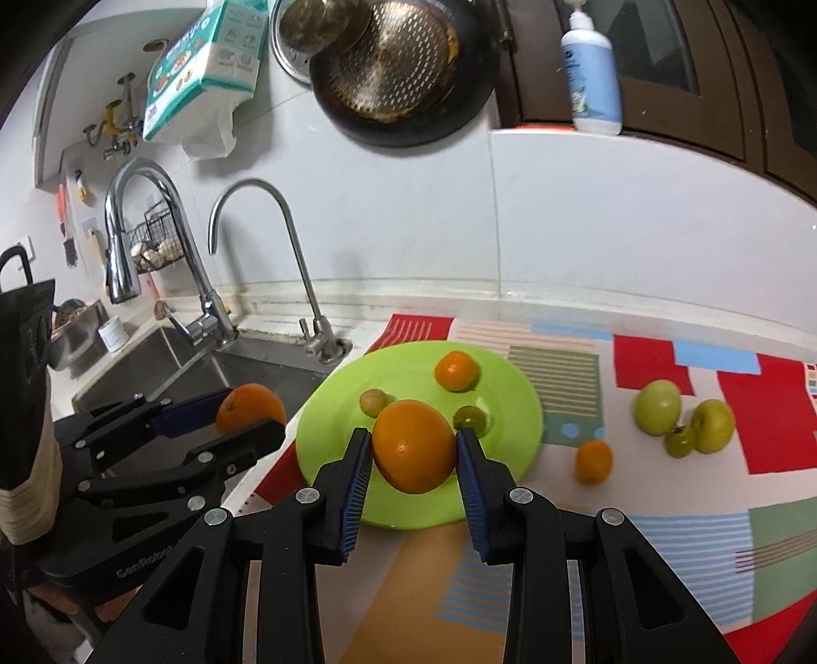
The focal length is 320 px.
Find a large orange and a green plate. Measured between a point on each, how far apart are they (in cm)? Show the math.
Large orange: pixel (412, 439), depth ≈ 10.6 cm
Green plate: pixel (401, 370), depth ≈ 33.9 cm
Difference in the image plane ≈ 1.6 cm
Depth difference = 33.9 − 10.6 = 23.3 cm
Total distance = √(difference in the image plane² + depth difference²) = √(1.6² + 23.3²) = 23.4 cm
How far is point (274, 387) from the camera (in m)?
0.41
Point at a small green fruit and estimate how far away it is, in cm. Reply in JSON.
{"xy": [656, 409], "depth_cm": 20.7}
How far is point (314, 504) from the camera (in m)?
0.07
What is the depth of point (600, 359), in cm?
31.0
